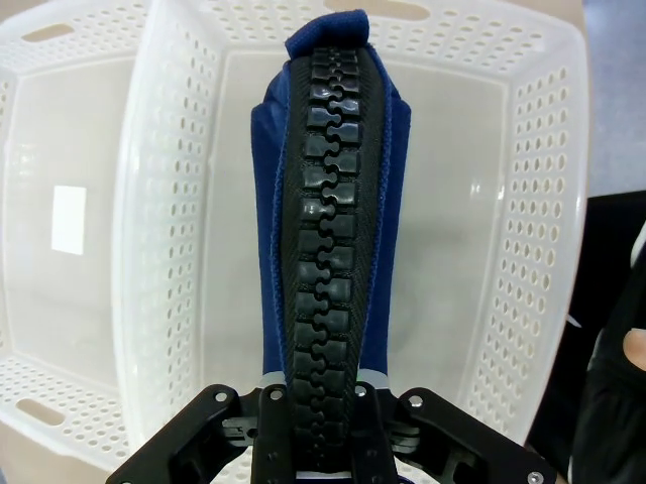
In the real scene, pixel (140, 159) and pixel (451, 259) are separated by 18.2 cm, point to point.
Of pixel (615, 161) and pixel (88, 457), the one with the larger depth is pixel (615, 161).
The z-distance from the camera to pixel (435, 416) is 9.3 cm.
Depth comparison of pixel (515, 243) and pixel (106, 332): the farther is pixel (106, 332).
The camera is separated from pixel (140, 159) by 15.3 cm.
